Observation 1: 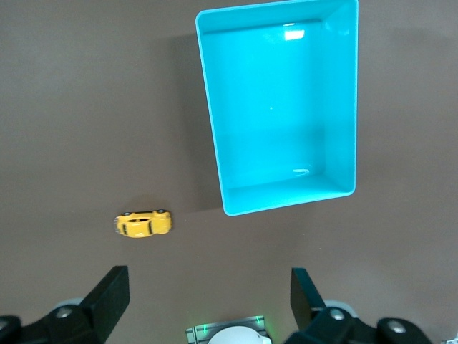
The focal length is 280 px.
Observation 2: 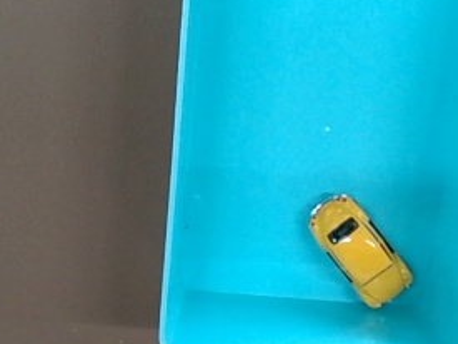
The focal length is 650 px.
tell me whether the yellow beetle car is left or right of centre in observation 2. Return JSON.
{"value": "right"}
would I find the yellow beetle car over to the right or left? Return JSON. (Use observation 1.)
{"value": "left"}
